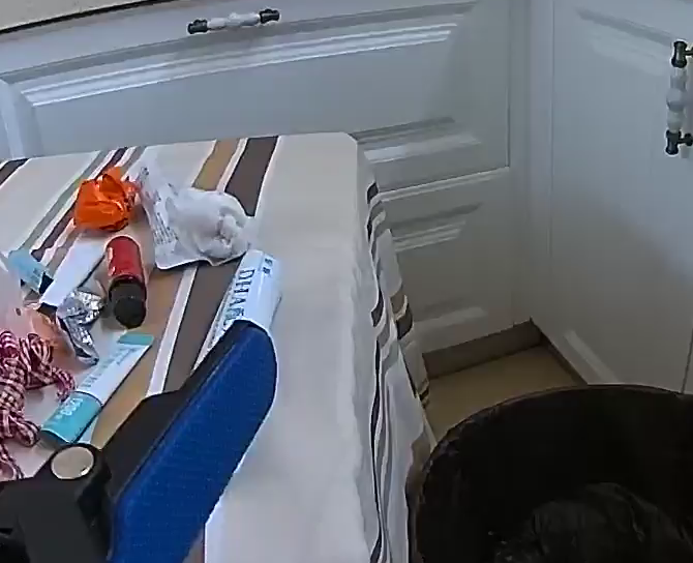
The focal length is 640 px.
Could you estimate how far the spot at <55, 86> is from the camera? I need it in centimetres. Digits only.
74.9
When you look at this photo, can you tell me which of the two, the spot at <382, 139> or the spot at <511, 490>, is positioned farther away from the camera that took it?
spot at <382, 139>
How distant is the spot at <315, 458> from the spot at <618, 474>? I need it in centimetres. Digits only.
34.6
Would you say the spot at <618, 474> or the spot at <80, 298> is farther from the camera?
spot at <618, 474>
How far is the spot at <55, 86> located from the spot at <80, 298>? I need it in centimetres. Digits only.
52.7
